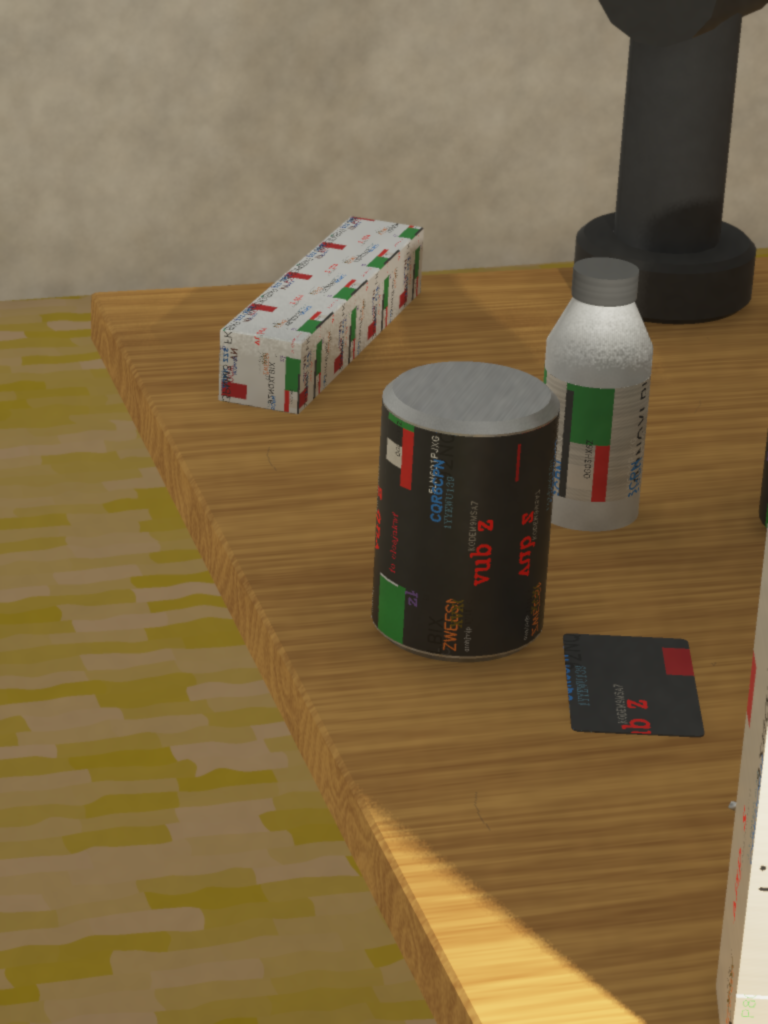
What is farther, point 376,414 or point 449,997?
point 376,414

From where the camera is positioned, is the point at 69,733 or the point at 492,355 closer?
the point at 492,355

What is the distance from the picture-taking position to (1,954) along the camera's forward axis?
251.0cm

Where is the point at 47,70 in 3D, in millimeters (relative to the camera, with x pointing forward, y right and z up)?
(3850, -451, 591)

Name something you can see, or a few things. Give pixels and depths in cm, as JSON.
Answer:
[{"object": "box", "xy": [320, 315], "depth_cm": 146.5}, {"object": "card", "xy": [631, 685], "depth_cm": 119.7}]

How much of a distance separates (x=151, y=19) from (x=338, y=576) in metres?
2.693

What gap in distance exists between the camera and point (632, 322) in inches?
51.45

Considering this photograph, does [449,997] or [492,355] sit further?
[492,355]

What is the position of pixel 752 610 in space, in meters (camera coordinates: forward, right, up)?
(1.268, 0.163, -0.043)

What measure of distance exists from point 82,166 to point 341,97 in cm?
37.6

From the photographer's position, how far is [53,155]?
12.801 feet

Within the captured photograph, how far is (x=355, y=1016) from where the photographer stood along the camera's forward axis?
2.449 meters

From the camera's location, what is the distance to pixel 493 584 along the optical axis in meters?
1.193

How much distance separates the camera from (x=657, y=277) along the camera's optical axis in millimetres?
1574

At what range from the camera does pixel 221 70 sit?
3.928 metres

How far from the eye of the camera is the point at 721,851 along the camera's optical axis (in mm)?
1081

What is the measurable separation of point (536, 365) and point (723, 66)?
0.195 m

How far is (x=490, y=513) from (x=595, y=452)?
15.3 centimetres
